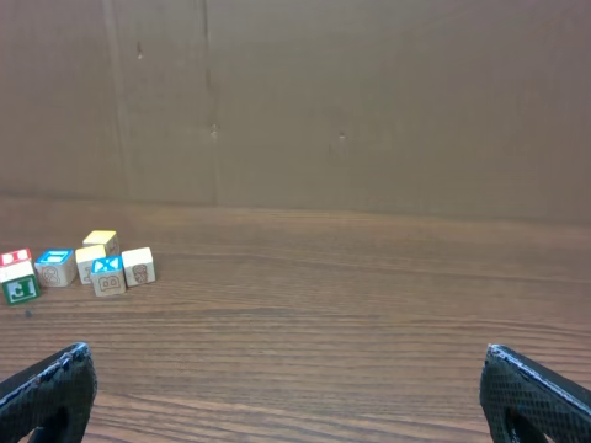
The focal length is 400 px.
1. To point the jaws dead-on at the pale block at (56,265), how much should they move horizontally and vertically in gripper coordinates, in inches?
10 inches left and 6 inches down
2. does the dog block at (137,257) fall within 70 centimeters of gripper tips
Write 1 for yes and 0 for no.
1
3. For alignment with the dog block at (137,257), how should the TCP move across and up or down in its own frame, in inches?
7 inches left and 6 inches down
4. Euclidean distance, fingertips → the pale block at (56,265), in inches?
16 inches
